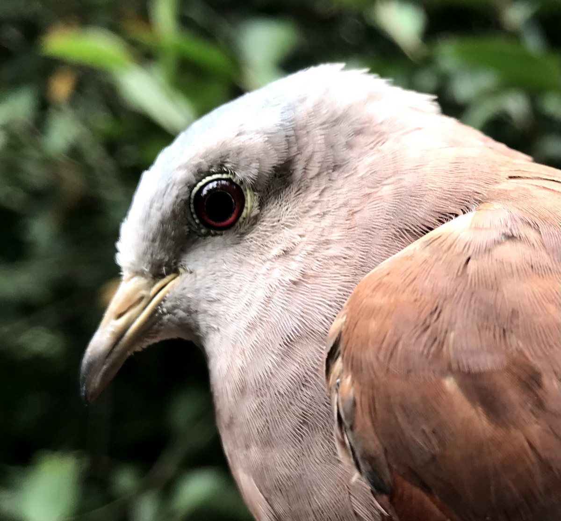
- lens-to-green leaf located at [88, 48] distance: 10.7 inches
